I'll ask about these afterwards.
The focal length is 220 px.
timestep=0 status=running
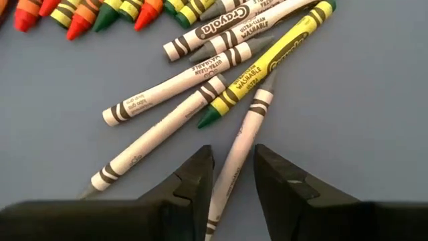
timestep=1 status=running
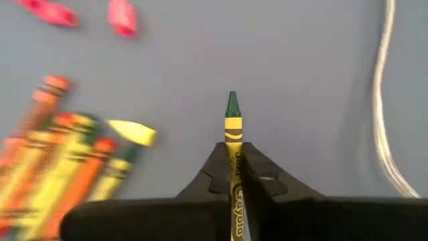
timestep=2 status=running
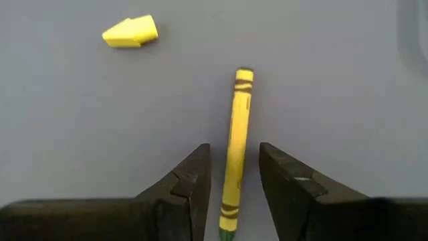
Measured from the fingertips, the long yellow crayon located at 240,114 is 22 millimetres away.
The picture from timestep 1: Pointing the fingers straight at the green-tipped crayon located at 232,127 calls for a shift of 2 millimetres to the left and 15 millimetres up.
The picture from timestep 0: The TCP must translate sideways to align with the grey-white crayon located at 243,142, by 3 millimetres to the right.
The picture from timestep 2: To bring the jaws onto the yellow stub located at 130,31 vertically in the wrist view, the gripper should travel 59 millimetres up.
